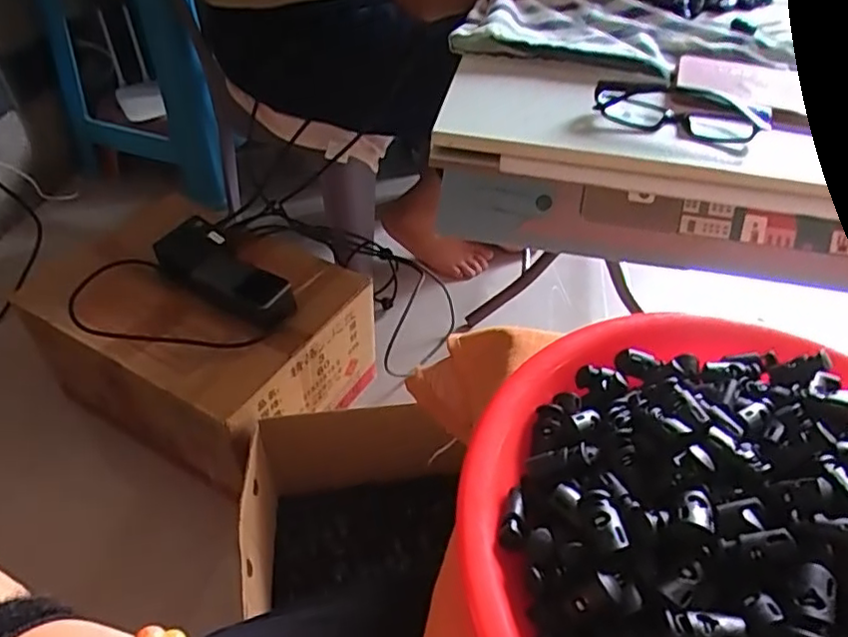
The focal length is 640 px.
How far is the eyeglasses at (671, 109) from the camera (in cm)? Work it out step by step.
Edge pixels: (593, 96), (770, 128)
Actual size ≈ 14.8 cm
Size in the image = √((770 − 593)² + (128 − 96)²) = 180 px
Depth = focal length × actual size / size in the image = 640 × 14.8 / 180 = 52.6 cm
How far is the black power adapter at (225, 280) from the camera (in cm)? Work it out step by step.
Edge pixels: (167, 232), (285, 320)
Actual size ≈ 18.8 cm
Size in the image = √((285 − 167)² + (320 − 232)²) = 147 px
Depth = focal length × actual size / size in the image = 640 × 18.8 / 147 = 81.9 cm
